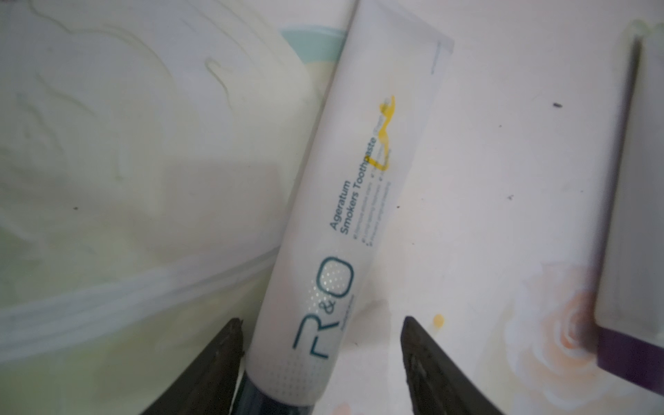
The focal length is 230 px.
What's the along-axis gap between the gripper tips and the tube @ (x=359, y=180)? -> 22 mm
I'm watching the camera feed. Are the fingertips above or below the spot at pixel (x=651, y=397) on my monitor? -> above
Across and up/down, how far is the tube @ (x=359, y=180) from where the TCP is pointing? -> right: 12 mm / up: 55 mm
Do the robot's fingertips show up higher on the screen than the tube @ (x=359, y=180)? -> no
